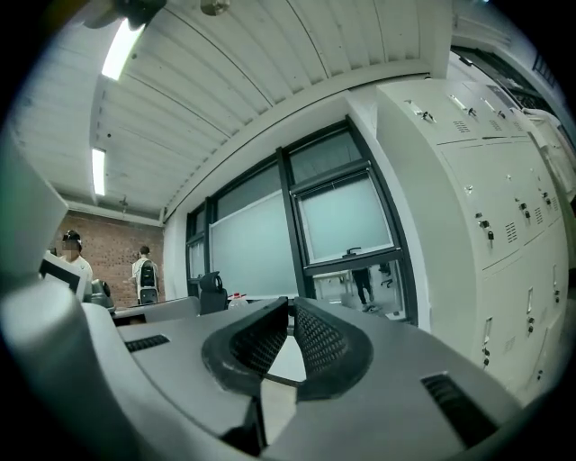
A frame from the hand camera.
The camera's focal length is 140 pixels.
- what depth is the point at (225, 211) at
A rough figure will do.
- 2.2 meters
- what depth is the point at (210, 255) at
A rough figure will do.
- 2.0 meters
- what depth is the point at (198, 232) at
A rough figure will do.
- 2.4 meters
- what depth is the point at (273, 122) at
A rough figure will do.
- 1.3 meters
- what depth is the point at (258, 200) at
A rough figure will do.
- 1.7 meters
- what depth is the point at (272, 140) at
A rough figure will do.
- 1.5 meters
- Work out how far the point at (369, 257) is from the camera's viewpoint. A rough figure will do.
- 1.0 meters
